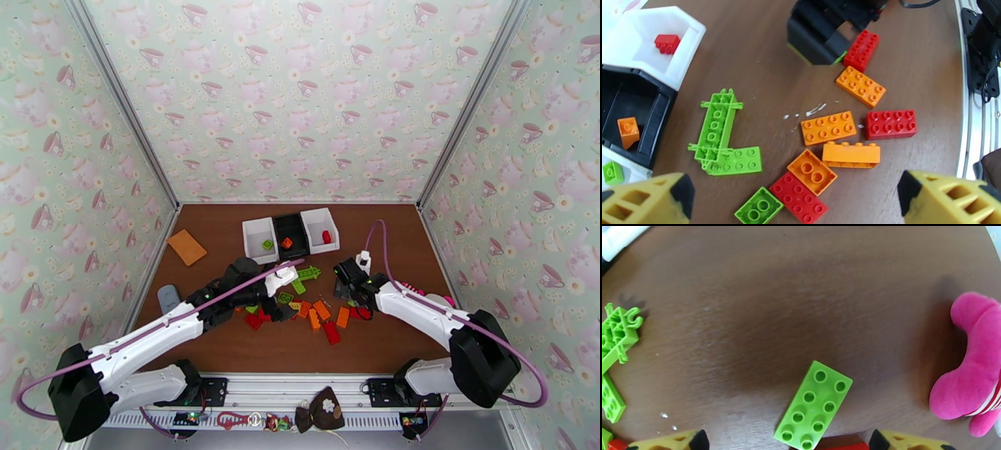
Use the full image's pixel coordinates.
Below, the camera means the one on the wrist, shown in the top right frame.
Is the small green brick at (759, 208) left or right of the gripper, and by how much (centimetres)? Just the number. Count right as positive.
-3.4
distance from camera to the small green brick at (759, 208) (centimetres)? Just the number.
23.0
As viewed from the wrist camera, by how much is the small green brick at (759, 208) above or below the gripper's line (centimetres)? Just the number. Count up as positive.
-14.9
